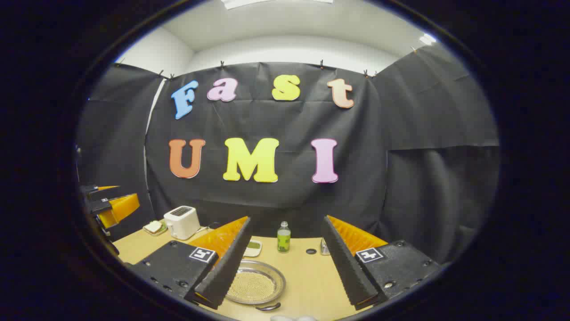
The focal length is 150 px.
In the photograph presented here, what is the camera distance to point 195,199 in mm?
827

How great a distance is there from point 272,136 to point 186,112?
0.739 meters

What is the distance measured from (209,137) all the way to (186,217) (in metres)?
0.588

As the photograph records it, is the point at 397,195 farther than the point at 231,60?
No

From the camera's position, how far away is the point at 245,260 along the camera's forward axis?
1.479 ft

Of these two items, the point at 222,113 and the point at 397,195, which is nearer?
the point at 397,195

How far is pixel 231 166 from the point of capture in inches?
34.34

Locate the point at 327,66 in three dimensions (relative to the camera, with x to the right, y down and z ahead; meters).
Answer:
(0.354, -0.932, 0.898)

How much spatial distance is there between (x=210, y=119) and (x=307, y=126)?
661 millimetres

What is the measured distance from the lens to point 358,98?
874 millimetres

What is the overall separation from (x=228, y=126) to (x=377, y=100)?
1.161 m

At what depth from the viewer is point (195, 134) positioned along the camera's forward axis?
0.840 m

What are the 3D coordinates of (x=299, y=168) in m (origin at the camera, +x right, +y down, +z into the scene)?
(0.084, 0.030, 0.881)

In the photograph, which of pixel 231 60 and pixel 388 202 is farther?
pixel 231 60

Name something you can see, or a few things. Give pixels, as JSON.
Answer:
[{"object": "pot", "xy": [254, 281]}, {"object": "table", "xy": [311, 277]}]

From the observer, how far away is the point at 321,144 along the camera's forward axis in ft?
2.877

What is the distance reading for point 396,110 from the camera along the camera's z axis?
700 mm

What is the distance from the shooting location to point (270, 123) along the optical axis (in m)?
0.906
